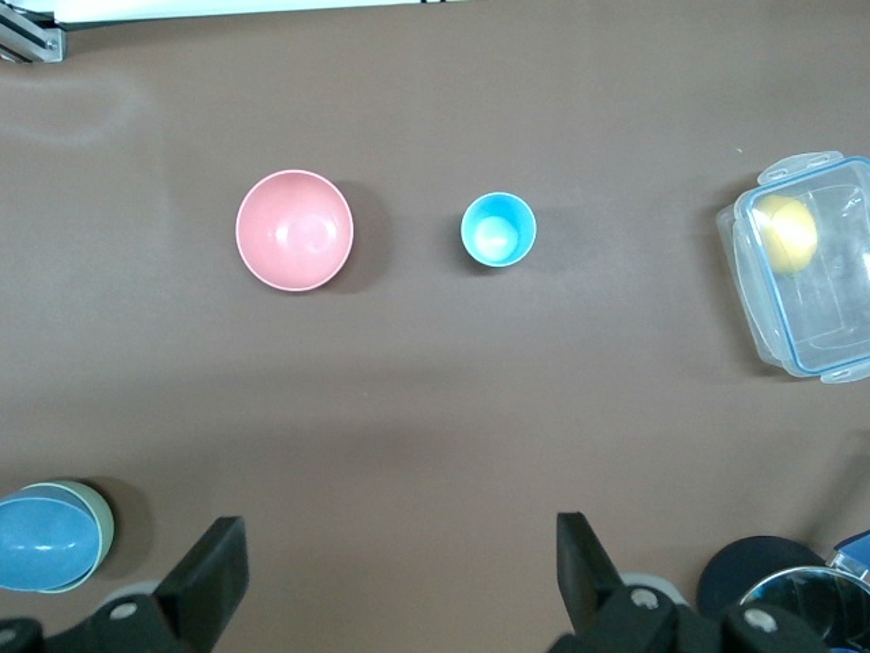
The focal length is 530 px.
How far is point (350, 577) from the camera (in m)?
0.655
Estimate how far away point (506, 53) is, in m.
0.606
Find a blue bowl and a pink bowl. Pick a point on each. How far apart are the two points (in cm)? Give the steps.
Blue bowl: at (499, 227), depth ≈ 60.4 cm
Pink bowl: at (294, 223), depth ≈ 62.3 cm
Difference across the image ≈ 24.1 cm
Depth difference = 62.3 - 60.4 = 1.9 cm
Straight-line distance = √(difference across the image² + depth difference²) = √(24.1² + 1.9²) = 24.2 cm
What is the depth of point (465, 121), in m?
0.614
